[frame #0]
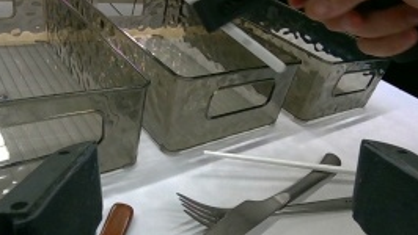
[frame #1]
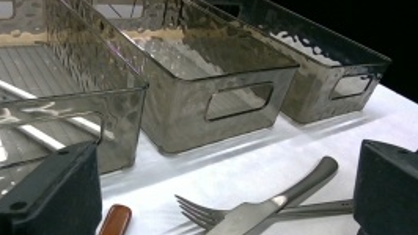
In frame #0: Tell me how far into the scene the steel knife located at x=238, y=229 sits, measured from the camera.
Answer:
9.1 in
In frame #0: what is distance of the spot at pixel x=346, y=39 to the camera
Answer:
19.2 in
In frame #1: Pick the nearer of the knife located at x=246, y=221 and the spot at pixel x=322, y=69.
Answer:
the knife located at x=246, y=221
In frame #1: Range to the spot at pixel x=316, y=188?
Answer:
12.2 in
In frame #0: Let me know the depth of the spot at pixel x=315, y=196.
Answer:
11.6 in
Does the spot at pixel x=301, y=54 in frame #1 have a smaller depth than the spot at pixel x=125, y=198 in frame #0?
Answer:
no
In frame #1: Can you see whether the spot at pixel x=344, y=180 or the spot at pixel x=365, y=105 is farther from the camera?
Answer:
the spot at pixel x=365, y=105
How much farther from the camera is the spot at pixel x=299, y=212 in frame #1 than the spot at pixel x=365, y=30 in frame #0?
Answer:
2.0 in
